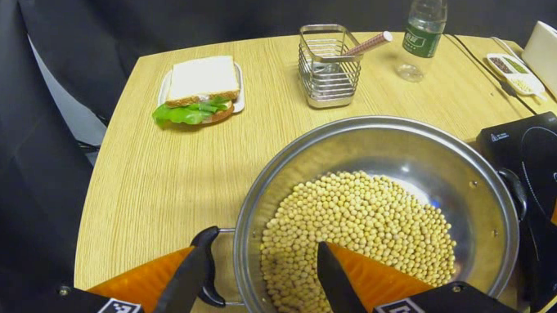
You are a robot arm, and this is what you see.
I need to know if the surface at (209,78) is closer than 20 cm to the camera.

nope

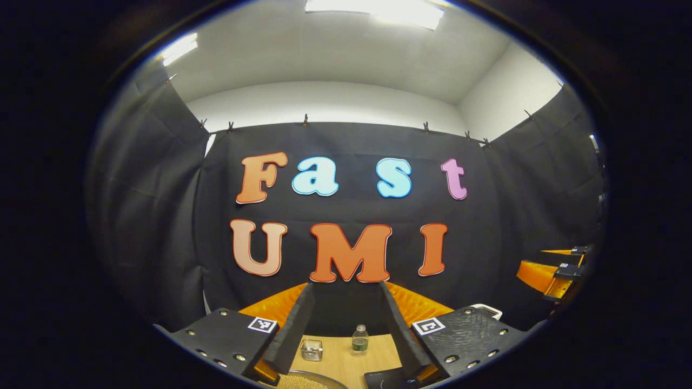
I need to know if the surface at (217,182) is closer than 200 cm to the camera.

yep

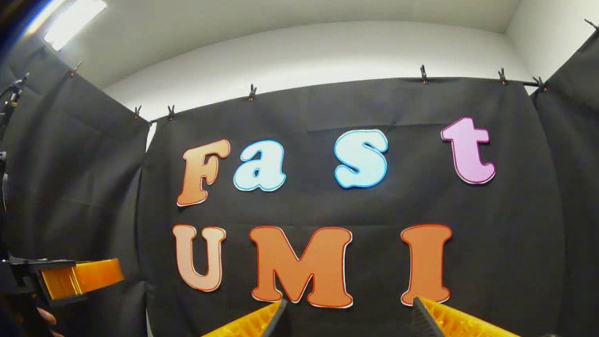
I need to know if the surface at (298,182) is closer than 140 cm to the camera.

yep

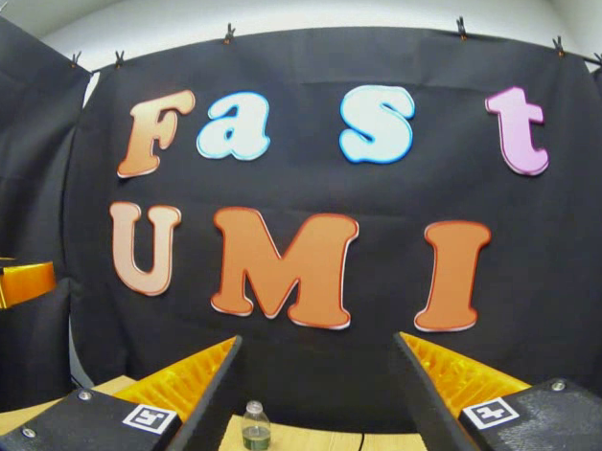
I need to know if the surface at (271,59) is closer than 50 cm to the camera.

nope

